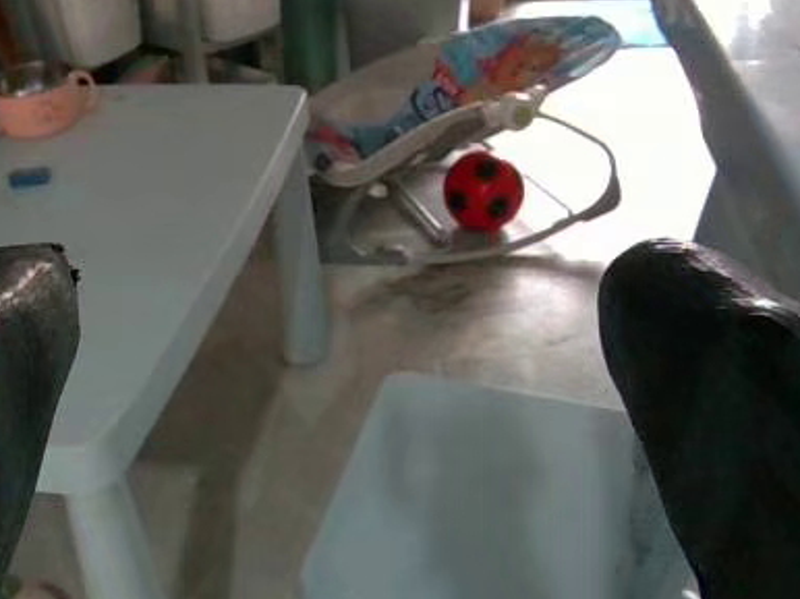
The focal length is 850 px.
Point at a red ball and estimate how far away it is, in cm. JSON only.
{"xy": [486, 189], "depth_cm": 143.4}
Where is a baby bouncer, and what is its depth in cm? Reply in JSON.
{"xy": [471, 119], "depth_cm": 137.8}
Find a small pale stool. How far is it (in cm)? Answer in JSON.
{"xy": [492, 542], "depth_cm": 67.0}
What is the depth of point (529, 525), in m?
0.682
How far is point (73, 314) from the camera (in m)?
0.107
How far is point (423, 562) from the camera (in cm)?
65.7
